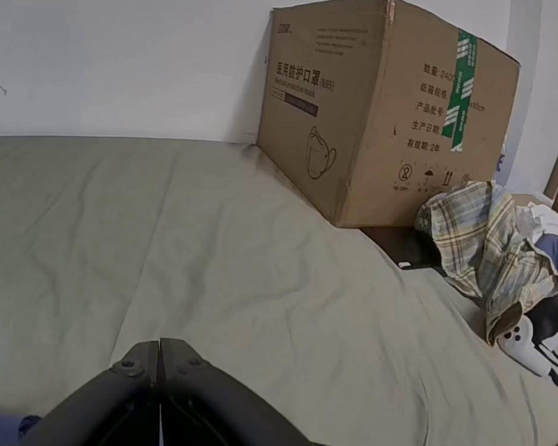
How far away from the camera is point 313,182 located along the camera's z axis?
0.86m

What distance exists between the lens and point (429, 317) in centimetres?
54.8

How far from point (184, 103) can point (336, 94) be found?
0.57 metres

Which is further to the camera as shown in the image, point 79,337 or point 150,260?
point 150,260

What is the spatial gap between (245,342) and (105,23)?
3.313 feet

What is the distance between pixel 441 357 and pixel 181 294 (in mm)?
401

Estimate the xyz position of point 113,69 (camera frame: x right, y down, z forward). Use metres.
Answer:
(-0.509, -0.503, 0.925)

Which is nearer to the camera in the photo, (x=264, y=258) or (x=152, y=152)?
(x=264, y=258)

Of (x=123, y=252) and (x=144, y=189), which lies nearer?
(x=123, y=252)

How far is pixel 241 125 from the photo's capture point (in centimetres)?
120.3

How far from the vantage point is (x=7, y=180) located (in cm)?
59.4

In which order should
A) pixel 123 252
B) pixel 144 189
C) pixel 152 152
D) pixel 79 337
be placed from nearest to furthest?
pixel 79 337
pixel 123 252
pixel 144 189
pixel 152 152

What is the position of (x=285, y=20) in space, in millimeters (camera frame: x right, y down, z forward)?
(58, -634, 971)

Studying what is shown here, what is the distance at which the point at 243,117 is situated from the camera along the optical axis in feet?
3.91

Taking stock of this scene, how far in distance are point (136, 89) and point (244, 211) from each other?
62.3 centimetres

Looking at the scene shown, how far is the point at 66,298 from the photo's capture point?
37.7cm

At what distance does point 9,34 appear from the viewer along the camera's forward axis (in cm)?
71.3

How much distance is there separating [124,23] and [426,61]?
87.4 cm

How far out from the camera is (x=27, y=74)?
80.3 cm

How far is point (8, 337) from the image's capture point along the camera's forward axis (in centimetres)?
29.1

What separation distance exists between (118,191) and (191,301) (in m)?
0.36

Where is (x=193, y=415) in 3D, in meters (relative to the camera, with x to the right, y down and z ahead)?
(-0.018, 0.048, 0.075)

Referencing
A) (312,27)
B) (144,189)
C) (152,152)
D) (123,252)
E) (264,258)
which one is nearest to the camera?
(123,252)
